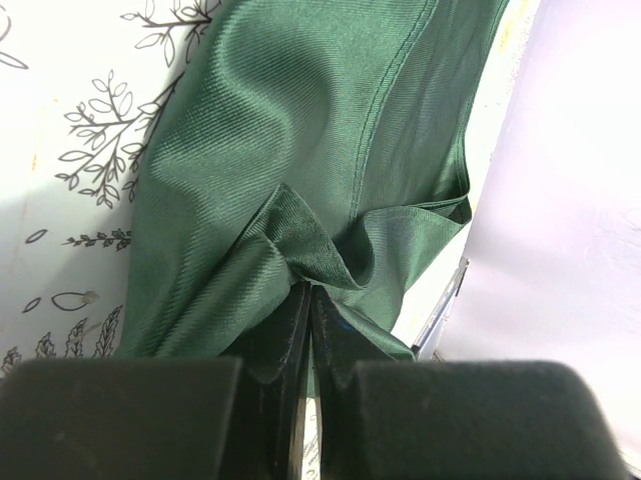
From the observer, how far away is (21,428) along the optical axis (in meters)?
0.030

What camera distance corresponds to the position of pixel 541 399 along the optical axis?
0.104 feet

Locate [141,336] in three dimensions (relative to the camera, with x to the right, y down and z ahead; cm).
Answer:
(-4.0, 2.2, 9.2)

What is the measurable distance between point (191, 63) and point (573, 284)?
2.050 feet

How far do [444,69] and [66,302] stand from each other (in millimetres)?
201

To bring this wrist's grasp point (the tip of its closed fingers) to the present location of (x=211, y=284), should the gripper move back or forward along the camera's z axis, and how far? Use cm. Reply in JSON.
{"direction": "back", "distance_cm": 4.9}

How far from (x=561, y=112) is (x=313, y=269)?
44.5 cm

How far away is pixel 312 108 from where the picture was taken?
0.390 feet

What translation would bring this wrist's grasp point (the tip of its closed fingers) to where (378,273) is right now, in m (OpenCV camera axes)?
(0.037, -0.002, 0.065)

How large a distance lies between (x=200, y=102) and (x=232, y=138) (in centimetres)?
1.2

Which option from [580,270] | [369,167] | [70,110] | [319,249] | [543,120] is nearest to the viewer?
[70,110]

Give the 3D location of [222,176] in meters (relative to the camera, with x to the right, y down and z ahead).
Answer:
(-0.021, -0.016, 0.094)

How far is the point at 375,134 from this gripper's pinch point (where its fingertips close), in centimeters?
7.1

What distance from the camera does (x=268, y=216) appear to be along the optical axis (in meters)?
0.119

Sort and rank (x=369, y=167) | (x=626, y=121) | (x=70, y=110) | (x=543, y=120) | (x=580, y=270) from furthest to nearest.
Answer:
(x=580, y=270) > (x=543, y=120) > (x=626, y=121) > (x=369, y=167) > (x=70, y=110)

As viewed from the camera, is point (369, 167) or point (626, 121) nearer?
point (369, 167)

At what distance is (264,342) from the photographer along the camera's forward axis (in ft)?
0.286

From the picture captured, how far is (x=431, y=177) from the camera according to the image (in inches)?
10.16

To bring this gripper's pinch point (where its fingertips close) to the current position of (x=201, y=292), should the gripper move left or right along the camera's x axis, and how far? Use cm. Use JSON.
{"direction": "left", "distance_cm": 2.7}

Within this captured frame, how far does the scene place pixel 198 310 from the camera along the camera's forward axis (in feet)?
0.320

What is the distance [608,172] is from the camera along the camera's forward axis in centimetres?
44.9

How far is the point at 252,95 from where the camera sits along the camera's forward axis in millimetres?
93

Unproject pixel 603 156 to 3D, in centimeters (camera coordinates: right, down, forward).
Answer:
(33.1, -9.9, 44.2)

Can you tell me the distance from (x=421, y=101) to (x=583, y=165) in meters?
0.376

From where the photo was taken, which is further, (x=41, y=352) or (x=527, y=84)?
(x=527, y=84)

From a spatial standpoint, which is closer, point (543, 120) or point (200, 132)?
point (200, 132)

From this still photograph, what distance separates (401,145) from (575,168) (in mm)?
386
